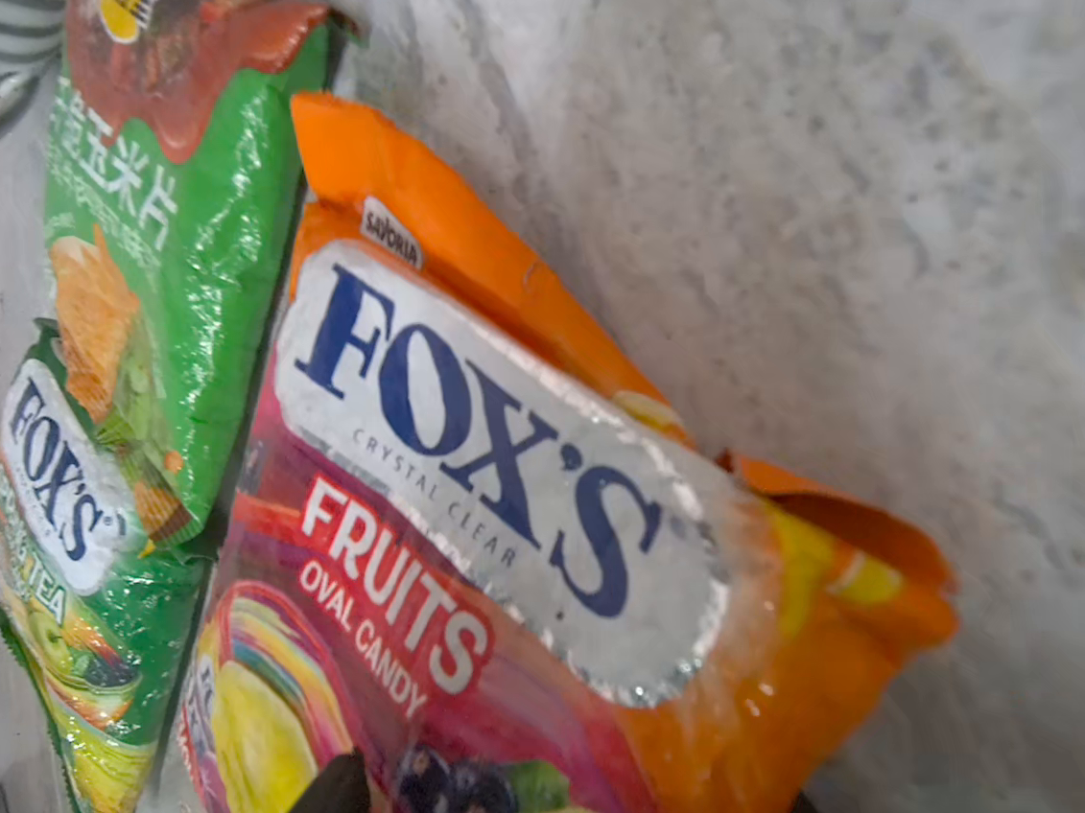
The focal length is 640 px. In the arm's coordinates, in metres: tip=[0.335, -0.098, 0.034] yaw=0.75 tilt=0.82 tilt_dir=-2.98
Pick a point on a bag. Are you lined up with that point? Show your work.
Bag: at (596, 643)
Going straight down, the gripper lands at: (540, 792)
Offset right in the picture ~ 0.017 m
Offset up in the picture ~ 0.028 m
Picture right, in the arm's axes = (cos(yaw), sin(yaw)) = (cos(0.75), sin(0.75)) = (0.732, 0.682)
Picture up, in the arm's axes = (-sin(yaw), cos(yaw)) = (-0.682, 0.732)
Move = offset right * picture right + offset up * picture up = 0.017 * (0.732, 0.682) + 0.028 * (-0.682, 0.732) = (-0.007, 0.032) m
Target = tip + move = (0.335, -0.098) + (-0.007, 0.032) = (0.328, -0.066) m
Length of the move = sqrt((-0.007)**2 + 0.032**2) = 0.033 m
Lined up (within 0.02 m)? 0.033 >= 0.02, so no
